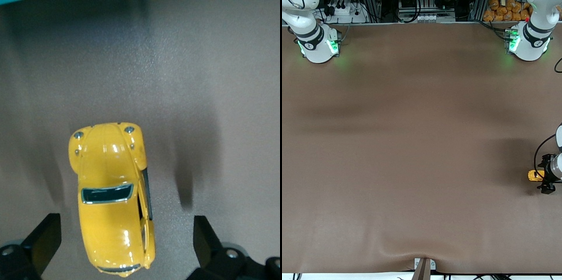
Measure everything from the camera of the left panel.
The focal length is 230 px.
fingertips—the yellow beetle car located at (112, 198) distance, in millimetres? approx 52 millimetres
